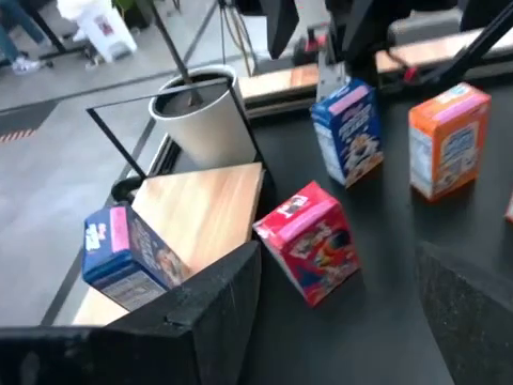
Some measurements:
**Question:** Is the blue cereal box located at (x=344, y=112) less than 70cm from where the fingers end? Return a boolean.
**Answer:** True

**Question:** Tell me the sideways offset of the red box located at (x=305, y=234) relative to the end effector.
**Answer:** 1.2cm to the left

**Question:** For alignment with the white pot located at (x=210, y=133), what lateral step should the arm take?
**Answer:** 14.4cm to the left

**Question:** The red box located at (x=305, y=234): how far in front of the fingers, along the direction the hand points?
**Answer:** ~18.4cm

**Question:** How far forward must the end effector still travel before its fingertips come level with the white pot?
**Answer:** ~38.0cm

